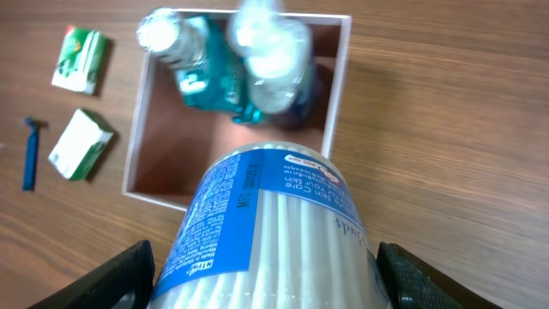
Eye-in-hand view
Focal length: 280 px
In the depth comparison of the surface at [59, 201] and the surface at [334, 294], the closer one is the surface at [334, 294].
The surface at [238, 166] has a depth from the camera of 4.2 inches.
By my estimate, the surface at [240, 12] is 6.8 inches from the camera.
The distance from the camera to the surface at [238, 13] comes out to 6.9 inches.
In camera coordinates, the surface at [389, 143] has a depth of 12.0 inches.
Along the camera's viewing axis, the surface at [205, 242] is 3.0 inches out.
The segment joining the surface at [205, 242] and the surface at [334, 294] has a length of 1.4 inches.
